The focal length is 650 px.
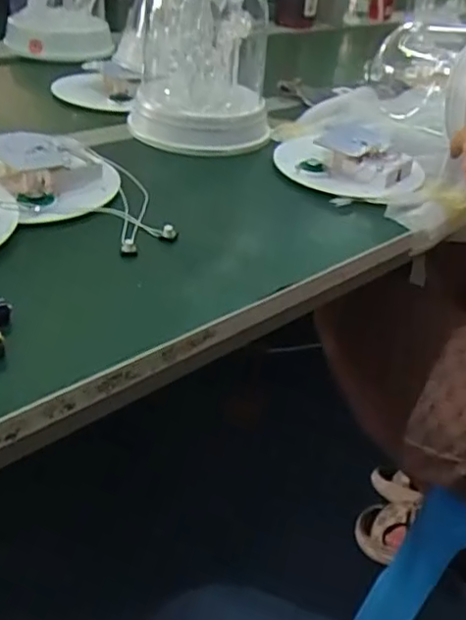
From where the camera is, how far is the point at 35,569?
1060mm

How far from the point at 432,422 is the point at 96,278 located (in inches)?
14.22

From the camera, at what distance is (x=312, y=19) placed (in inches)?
47.74

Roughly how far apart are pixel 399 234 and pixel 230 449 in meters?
0.605

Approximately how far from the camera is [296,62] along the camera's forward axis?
125.4cm

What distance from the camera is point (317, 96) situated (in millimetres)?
831

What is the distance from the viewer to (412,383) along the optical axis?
2.383 ft

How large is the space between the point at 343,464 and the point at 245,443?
0.165 meters

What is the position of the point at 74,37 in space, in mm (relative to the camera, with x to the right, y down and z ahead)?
(-213, -366, 875)

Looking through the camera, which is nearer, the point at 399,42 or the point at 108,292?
the point at 108,292

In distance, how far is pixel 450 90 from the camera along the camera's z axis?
686 mm

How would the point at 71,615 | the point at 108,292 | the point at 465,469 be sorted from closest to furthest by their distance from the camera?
the point at 108,292 → the point at 465,469 → the point at 71,615

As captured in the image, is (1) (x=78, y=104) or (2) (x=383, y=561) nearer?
(1) (x=78, y=104)

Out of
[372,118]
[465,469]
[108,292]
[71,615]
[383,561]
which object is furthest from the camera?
[71,615]

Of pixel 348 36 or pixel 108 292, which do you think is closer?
pixel 108 292

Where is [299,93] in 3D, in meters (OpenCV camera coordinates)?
(0.086, -0.278, 0.823)

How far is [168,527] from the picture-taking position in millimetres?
1076

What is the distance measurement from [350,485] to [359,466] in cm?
3.5

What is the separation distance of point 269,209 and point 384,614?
577 millimetres

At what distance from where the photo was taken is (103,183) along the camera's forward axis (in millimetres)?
555

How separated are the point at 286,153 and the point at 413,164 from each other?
0.438 ft

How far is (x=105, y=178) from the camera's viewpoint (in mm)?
560

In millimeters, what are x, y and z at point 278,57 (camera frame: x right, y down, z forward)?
(86, -483, 1223)
